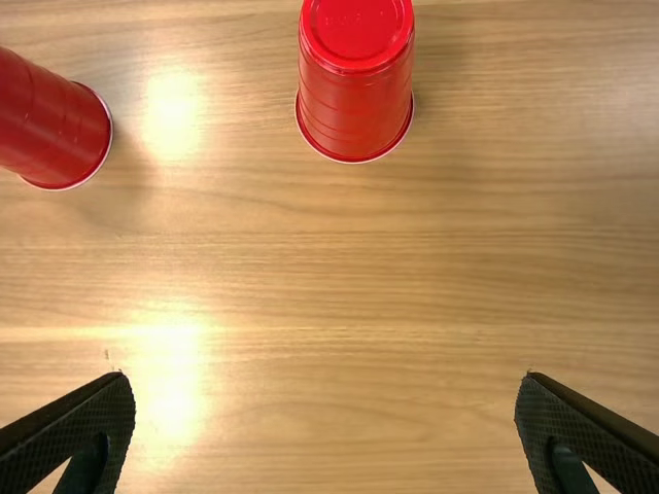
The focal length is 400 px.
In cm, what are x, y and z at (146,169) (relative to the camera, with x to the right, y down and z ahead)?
(-14.7, -6.7, 33.3)

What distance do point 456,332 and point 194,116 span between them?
276 millimetres

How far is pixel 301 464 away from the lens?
1.012ft

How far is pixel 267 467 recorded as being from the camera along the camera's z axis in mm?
310

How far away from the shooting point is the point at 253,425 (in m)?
0.313

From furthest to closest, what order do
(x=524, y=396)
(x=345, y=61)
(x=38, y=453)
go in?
(x=345, y=61) → (x=524, y=396) → (x=38, y=453)

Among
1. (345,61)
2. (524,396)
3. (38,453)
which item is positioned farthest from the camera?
(345,61)

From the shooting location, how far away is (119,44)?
34.2cm

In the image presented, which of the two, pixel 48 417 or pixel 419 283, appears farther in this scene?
pixel 419 283

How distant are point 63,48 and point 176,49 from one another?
0.335ft

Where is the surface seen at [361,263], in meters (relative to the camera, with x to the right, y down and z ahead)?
(0.031, 0.012, 0.316)

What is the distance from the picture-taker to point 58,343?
1.072ft

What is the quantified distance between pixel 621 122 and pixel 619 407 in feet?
0.721

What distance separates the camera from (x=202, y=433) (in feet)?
1.032

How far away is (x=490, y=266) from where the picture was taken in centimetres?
31.0

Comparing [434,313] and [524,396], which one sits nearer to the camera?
[524,396]

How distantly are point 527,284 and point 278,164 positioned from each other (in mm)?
218

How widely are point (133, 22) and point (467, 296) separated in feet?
1.195

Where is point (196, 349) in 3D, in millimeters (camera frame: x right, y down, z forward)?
(-102, 81, 320)

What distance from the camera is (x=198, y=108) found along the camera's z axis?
1.095 feet

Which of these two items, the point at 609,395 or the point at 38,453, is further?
the point at 609,395

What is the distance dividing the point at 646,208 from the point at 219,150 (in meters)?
0.340

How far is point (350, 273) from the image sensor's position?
0.317m
